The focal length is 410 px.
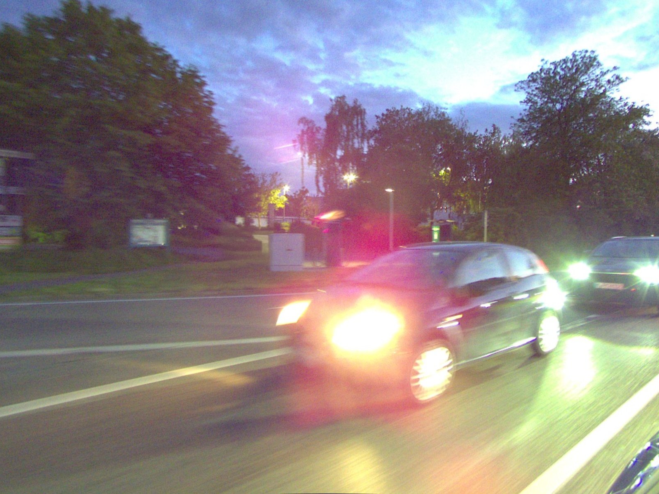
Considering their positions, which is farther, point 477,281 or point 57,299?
point 57,299

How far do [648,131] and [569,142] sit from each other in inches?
486

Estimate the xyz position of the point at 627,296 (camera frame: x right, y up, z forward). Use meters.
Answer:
(6.22, -0.99, 8.56)

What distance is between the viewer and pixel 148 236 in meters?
21.9

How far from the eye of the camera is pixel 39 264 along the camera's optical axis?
16418 millimetres

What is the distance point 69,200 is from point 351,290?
19278 mm

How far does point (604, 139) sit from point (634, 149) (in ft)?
33.4

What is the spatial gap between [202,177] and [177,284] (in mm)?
16504

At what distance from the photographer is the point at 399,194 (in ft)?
130

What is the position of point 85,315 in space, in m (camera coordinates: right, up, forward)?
(-4.89, -1.33, 8.20)

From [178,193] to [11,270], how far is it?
26.5 ft

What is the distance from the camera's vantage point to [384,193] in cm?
3894

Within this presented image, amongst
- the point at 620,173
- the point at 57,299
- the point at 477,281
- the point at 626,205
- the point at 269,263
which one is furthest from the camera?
the point at 626,205

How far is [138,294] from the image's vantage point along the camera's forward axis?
10.8 m

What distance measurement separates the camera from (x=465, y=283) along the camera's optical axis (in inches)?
191

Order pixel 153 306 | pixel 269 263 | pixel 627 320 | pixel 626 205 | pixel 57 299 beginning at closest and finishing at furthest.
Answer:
pixel 627 320 < pixel 153 306 < pixel 57 299 < pixel 269 263 < pixel 626 205

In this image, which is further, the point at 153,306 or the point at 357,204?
the point at 357,204

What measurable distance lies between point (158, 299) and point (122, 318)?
2.51 m

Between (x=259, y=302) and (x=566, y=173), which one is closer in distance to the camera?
(x=259, y=302)

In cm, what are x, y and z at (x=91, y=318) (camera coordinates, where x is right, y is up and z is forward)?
(-457, -133, 786)

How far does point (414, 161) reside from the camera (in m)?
40.2

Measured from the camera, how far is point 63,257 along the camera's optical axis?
1769cm

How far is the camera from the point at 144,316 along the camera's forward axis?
8.04 metres
